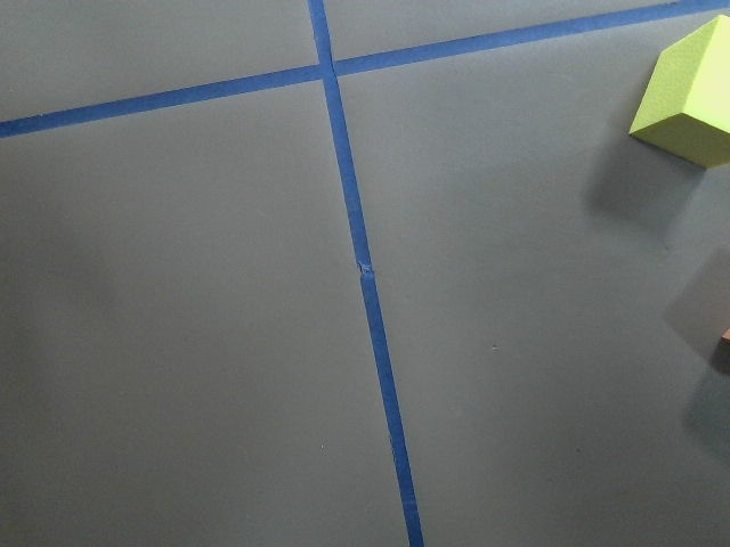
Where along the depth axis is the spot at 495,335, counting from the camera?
Looks like 36.6 centimetres.
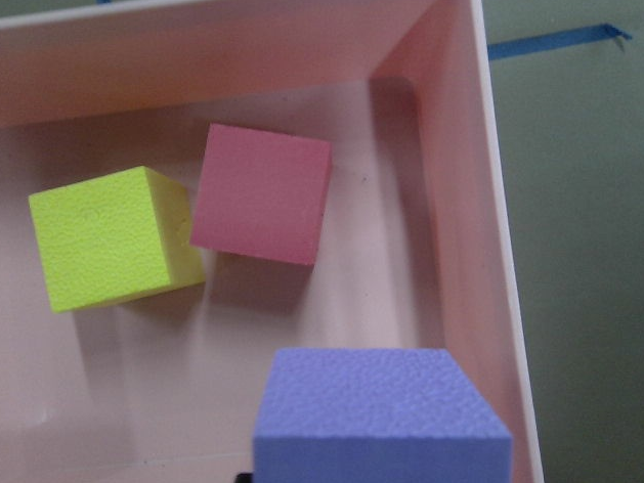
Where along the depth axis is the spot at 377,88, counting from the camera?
Looks like 29.3 centimetres.
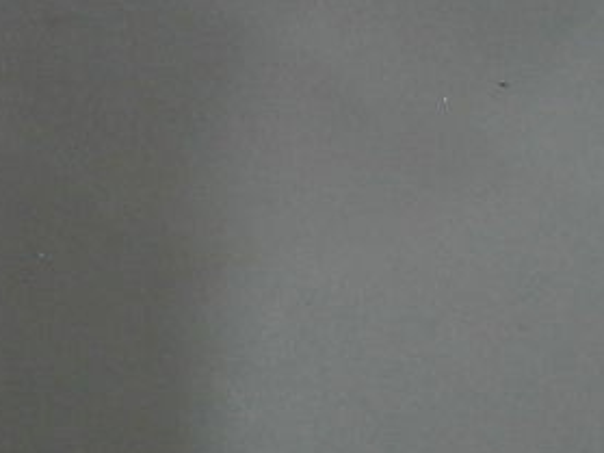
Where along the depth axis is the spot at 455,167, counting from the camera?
Looks like 36.7 centimetres.
